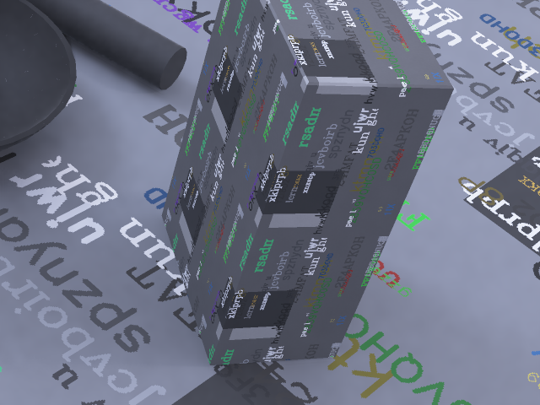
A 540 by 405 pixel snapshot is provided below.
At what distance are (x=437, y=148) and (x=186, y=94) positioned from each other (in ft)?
0.458

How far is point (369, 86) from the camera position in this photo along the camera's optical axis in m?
0.438

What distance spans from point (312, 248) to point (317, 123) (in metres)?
0.066

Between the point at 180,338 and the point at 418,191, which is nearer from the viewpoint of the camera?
the point at 180,338

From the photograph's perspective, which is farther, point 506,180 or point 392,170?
point 506,180

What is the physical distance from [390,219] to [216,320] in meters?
0.085

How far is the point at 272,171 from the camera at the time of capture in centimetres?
45.8

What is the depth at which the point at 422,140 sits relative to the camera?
18.30 inches

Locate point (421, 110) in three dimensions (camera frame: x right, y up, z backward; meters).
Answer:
(0.055, 0.033, -0.454)

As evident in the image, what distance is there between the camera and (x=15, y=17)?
2.069ft

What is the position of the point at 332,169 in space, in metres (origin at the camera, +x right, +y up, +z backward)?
(0.023, 0.012, -0.462)

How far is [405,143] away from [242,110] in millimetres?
66

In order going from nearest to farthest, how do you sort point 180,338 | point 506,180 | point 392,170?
point 392,170 → point 180,338 → point 506,180

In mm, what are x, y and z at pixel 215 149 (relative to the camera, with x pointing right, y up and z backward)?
(-22, 22, -515)

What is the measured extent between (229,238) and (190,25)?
0.780 feet

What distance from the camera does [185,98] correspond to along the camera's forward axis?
0.657 meters

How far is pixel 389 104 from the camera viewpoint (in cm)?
44.6

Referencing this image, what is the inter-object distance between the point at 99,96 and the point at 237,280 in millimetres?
185

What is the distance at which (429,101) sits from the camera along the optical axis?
1.481ft

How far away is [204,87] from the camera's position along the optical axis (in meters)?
0.526

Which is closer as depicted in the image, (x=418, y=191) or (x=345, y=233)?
(x=345, y=233)

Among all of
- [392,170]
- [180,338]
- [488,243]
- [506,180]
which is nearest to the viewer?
[392,170]

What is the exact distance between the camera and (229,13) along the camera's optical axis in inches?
19.60
